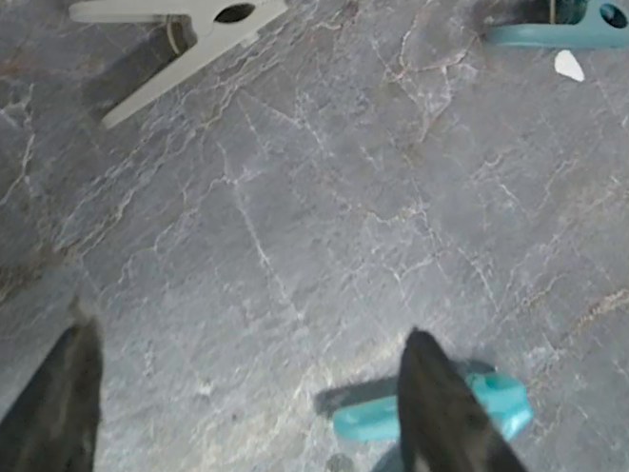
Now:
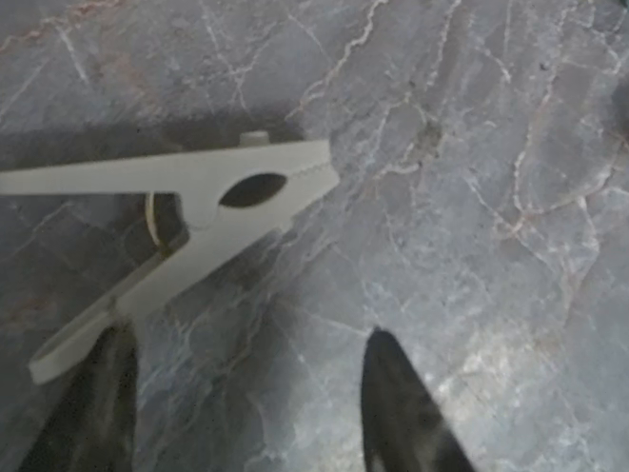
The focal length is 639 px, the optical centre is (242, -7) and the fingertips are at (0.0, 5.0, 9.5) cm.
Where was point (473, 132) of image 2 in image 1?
[378, 12]
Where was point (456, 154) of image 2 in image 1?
[366, 24]
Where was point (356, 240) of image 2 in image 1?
[295, 64]
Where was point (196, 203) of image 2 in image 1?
[199, 20]
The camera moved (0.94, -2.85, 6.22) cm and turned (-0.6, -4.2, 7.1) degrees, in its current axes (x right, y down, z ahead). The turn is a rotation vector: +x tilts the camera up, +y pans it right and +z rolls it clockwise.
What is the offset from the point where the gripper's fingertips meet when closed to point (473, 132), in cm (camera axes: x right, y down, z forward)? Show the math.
Match in image 1: (378, 12)
Lens distortion: small
With the camera's turn undone = (378, 12) rotated by (0.6, 4.2, -7.1) degrees = (429, -15)
Parallax in y = -15 - 132 = -147 px
Pixels from centre = -15 - (-7) = -8 px
Depth = (focal length * move down - pixels from centre * move ahead) / parallax = (639 * (-2.85) - (-8) * 6.22) / (-147) = (-1821.15 - (-49.76)) / (-147) = -1771.39 / (-147) = 12.1 cm
Right of the camera: about 4.3 cm
Down from the camera: about 2.4 cm
Offset = (right, down, depth) - fingertips = (4.3, 2.4, 12.1) - (0.0, 5.0, 9.5) = (4.3, -2.6, 2.6) cm
Between the fingers? no
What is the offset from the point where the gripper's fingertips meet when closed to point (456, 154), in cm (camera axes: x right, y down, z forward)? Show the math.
Match in image 1: (366, 24)
Lens distortion: small
With the camera's turn undone = (366, 24) rotated by (0.6, 4.2, -7.1) degrees = (418, -1)
Parallax in y = -1 - 154 = -155 px
Pixels from centre = -1 - (-7) = 6 px
Depth = (focal length * move down - pixels from centre * move ahead) / parallax = (639 * (-2.85) - 6 * 6.22) / (-155) = (-1821.15 - 37.32) / (-155) = -1858.47 / (-155) = 12.0 cm
Right of the camera: about 4.0 cm
Down from the camera: about 2.8 cm
Offset = (right, down, depth) - fingertips = (4.0, 2.8, 12.0) - (0.0, 5.0, 9.5) = (4.0, -2.2, 2.5) cm
Between the fingers? no
